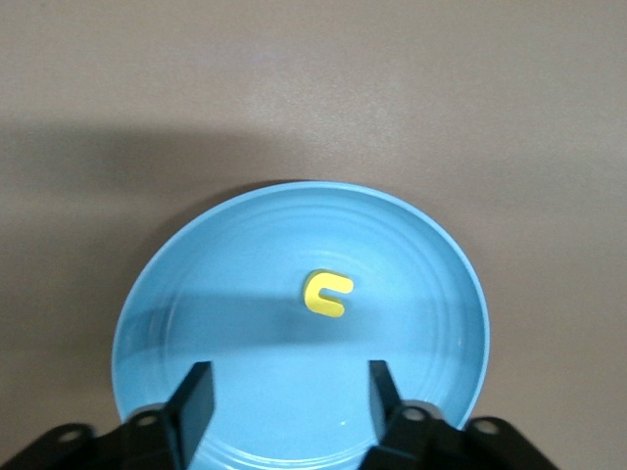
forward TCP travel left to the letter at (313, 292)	3.9 centimetres
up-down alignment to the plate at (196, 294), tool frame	Up: 2.6 centimetres
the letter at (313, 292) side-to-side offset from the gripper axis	Right: 1.0 centimetres
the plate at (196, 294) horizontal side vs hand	Left
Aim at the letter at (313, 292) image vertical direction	Up
